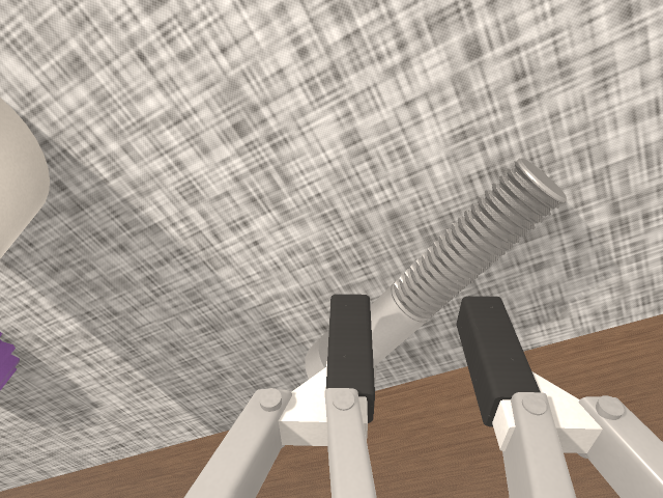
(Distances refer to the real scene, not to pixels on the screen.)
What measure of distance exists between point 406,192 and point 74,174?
9.9 cm

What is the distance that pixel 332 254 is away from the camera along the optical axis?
0.458 ft

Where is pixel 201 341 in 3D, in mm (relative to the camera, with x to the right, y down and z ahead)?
(-52, 37, 169)

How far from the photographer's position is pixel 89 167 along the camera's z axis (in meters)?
0.125

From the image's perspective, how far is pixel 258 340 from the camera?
16.7cm

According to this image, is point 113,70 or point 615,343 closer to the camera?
point 113,70

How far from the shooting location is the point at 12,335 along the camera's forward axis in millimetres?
173

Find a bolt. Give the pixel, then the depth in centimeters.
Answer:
[455,259], 11.5 centimeters

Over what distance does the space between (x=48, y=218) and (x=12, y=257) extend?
0.085ft

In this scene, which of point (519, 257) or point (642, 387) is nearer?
point (519, 257)

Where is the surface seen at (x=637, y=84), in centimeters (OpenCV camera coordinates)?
(7.4, -4.0, 10.3)

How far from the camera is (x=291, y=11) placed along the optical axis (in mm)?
98

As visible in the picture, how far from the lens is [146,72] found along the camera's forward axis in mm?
108

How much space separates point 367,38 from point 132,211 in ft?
0.285

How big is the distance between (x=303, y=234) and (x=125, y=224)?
57 mm

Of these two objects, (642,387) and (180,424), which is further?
(642,387)

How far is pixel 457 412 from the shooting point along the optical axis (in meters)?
1.723

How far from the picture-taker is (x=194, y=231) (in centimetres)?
13.7
